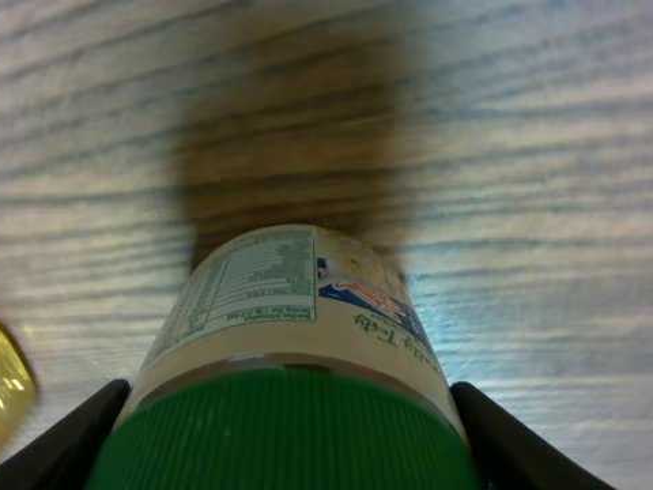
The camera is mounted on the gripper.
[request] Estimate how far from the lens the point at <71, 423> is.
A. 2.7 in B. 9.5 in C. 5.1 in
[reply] A.
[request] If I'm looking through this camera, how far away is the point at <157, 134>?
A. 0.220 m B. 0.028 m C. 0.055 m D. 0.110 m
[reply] D.
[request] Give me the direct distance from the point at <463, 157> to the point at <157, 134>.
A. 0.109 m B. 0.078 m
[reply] B.
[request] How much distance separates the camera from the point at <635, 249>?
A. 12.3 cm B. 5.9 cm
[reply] A.
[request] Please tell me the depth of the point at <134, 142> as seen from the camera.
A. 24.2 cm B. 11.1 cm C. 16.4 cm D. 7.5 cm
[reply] B.
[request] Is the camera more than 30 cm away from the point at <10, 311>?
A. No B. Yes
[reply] A.
